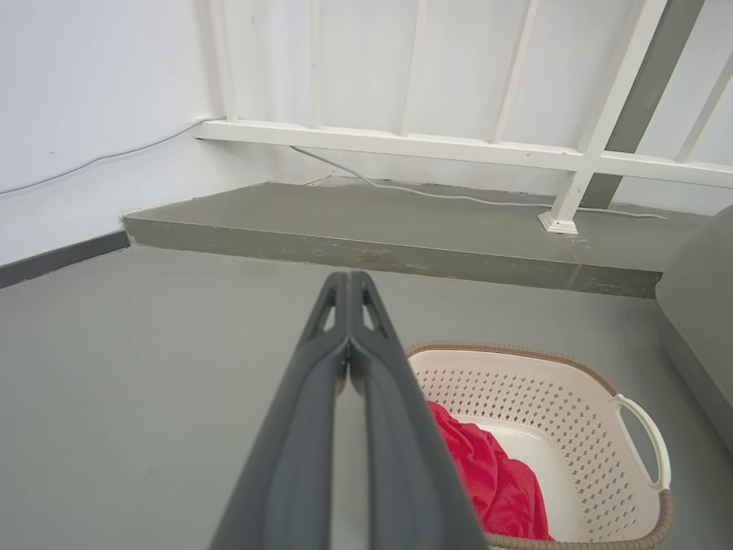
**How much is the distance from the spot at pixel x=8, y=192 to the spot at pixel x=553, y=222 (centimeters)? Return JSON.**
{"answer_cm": 114.9}

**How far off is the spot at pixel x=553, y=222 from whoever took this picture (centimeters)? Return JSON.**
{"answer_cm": 90.3}

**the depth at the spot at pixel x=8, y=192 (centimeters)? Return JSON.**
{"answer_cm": 63.2}

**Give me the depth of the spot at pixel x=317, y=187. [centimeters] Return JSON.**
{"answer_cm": 99.1}

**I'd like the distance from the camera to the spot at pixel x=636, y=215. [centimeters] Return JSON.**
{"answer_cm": 101.5}

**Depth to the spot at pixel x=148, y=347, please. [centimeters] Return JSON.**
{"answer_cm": 62.8}

